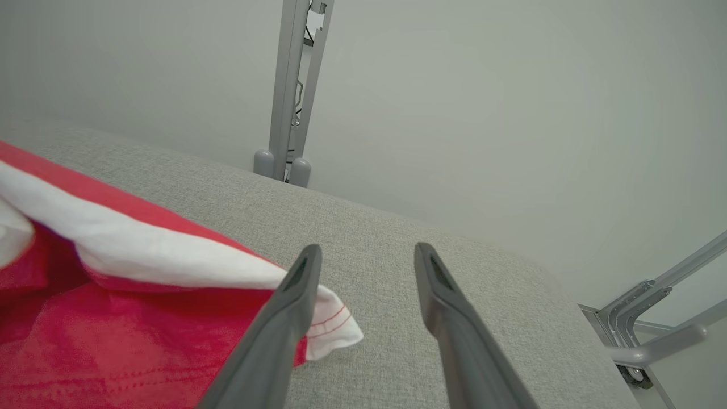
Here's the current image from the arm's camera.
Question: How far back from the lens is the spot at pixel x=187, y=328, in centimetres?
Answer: Around 15.1 cm.

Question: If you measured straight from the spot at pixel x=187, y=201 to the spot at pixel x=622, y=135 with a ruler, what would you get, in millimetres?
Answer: The distance is about 643 mm.

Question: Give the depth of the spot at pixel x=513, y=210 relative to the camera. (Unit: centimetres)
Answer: 58.3 cm.

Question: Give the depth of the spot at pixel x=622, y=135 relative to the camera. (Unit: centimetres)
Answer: 46.2 cm, roughly.

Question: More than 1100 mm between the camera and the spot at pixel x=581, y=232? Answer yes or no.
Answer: no

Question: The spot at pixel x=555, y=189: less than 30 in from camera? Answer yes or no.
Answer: yes

